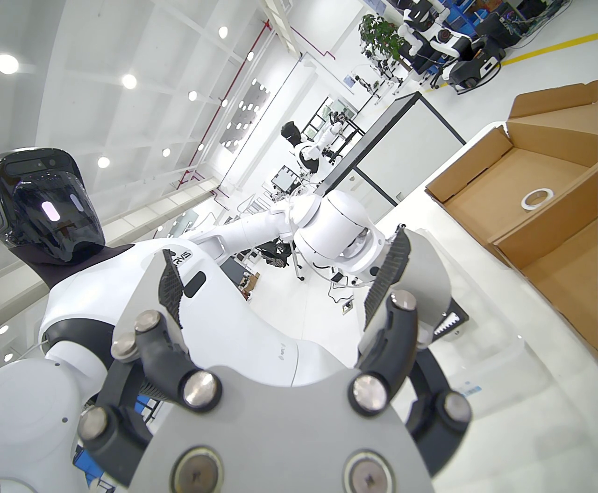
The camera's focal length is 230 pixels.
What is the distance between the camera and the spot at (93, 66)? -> roughly 2.77 metres
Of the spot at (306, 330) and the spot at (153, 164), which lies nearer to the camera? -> the spot at (306, 330)
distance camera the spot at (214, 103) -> roughly 5.26 metres
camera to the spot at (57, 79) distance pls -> roughly 2.51 metres
